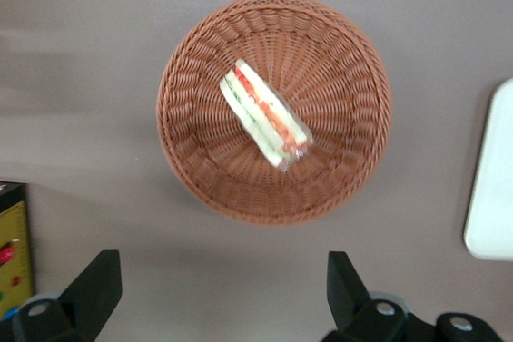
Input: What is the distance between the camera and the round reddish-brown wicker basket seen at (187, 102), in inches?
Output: 18.7
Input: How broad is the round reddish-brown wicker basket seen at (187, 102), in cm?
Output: 28.8
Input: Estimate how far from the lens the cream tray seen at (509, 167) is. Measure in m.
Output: 0.500
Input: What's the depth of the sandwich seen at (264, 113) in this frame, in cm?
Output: 39.7
